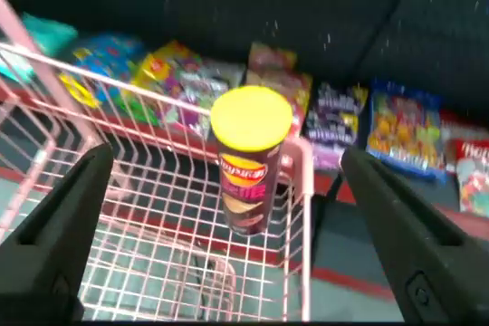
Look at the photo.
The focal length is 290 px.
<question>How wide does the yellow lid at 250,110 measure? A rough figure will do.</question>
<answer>Best guess: 7 centimetres.</answer>
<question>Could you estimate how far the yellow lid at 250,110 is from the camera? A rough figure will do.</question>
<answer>Approximately 28 centimetres.</answer>
